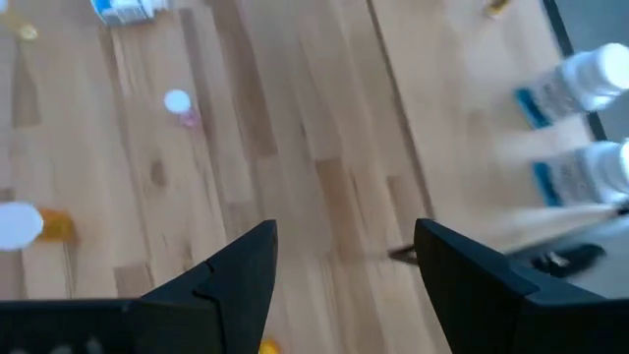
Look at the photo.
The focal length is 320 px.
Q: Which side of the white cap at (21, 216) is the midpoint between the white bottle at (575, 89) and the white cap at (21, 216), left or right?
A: right
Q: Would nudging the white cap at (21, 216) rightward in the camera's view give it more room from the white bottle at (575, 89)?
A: no
